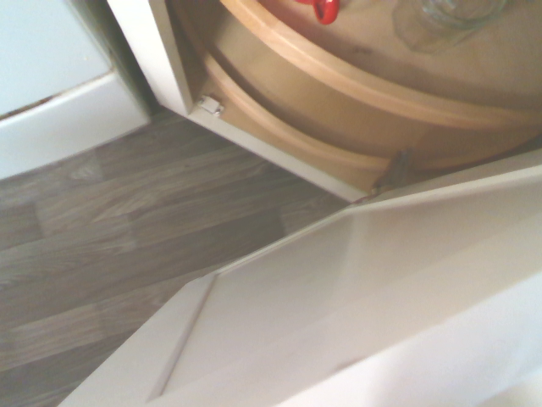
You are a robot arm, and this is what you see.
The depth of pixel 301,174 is 839 mm.
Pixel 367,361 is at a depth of 126 mm.
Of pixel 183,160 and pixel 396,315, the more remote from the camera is pixel 183,160.
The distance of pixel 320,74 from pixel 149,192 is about 507 mm.
